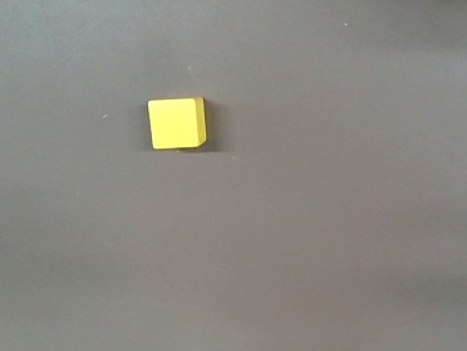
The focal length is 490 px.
[request] Does the block at pixel column 176, row 122 stretch wider than 100 millimeters? Return JSON.
[reply] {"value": false}
